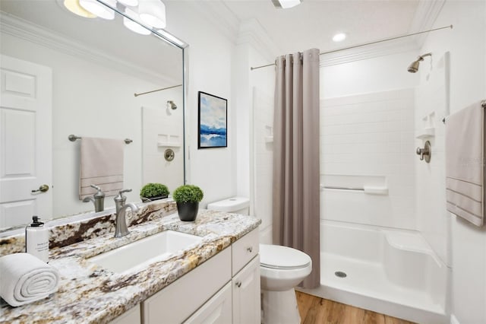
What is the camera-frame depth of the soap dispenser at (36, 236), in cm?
79.5
